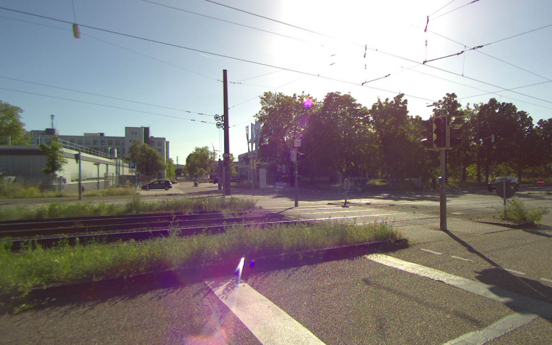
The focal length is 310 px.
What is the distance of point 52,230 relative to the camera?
8225mm

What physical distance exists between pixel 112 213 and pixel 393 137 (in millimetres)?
37365

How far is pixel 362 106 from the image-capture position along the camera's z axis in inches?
1713

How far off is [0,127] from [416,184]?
3517 inches

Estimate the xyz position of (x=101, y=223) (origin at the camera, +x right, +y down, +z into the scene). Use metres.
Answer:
(-5.49, 1.53, 10.01)

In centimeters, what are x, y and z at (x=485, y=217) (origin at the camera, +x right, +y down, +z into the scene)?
(709, 146, 1040)

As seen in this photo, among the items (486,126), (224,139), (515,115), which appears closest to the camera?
(224,139)

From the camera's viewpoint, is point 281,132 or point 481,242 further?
point 281,132

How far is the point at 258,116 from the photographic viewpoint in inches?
2291

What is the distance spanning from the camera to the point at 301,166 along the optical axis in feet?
168

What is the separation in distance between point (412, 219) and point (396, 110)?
1226 inches

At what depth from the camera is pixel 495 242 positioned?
6.85m

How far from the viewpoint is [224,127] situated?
2890cm

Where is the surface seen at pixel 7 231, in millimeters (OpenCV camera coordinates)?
(-6537, 1372, 7786)

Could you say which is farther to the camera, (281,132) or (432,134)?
(281,132)

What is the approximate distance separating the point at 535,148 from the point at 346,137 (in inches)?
1654

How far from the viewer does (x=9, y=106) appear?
77419mm

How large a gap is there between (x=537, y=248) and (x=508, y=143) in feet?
184

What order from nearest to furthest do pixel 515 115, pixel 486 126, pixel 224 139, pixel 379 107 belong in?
pixel 224 139, pixel 379 107, pixel 486 126, pixel 515 115

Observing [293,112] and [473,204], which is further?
[293,112]

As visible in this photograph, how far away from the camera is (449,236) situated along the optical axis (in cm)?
766

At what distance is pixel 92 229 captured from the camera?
8.55 metres

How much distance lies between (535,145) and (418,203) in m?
56.4
